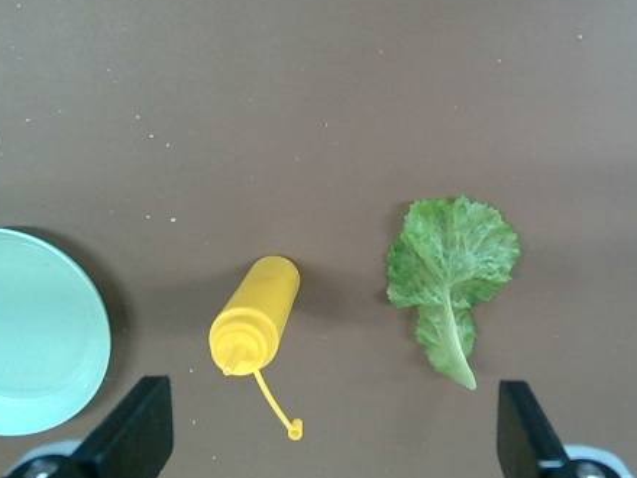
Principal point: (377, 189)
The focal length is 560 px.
**Give three numbers, x, y, z, in mm: the position of the yellow squeeze bottle relative to the camera, with axes x right, y down, z forward.**
(-86, 94, 368)

**Locate the green lettuce leaf relative to the gripper fingertips. Express the answer as x, y, z in mm on the camera axes x right, y down, z forward.**
(80, -5, 335)

